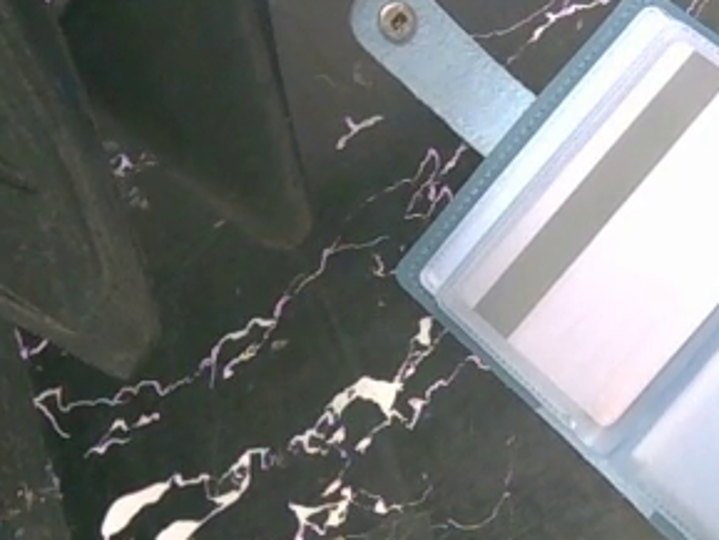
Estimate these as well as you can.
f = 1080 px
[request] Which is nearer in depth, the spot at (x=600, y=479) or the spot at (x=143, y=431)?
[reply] the spot at (x=600, y=479)
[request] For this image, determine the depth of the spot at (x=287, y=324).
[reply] 12.7 inches
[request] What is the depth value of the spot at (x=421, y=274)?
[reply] 11.5 inches
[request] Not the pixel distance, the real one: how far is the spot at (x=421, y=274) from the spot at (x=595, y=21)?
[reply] 3.4 inches
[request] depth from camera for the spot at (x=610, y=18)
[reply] 11.4 inches
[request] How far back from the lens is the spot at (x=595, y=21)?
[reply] 11.9 inches
